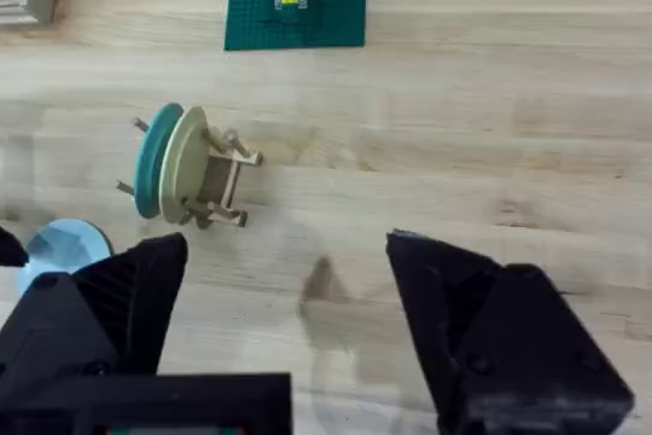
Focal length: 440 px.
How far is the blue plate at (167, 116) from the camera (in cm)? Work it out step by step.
Real size ~ 10.2 cm
Edge pixels: (141, 214), (167, 105)
Size in pixels = sqrt((167 - 141)**2 + (214 - 105)**2) = 112 px
Depth = focal length * real size / size in pixels = 440 * 10.2 / 112 = 40.1 cm
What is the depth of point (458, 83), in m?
0.46
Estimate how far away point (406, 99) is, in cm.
46.8
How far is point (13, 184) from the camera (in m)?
0.54
